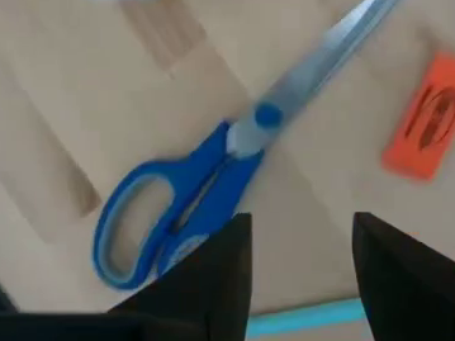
Placing a thin print of this photo face up on a lightbox and looking down, which side would the orange eraser appear on: left or right?
=> Right.
Which vertical edge of the frame is the closest one to the orange eraser, right or left?
=> Right.
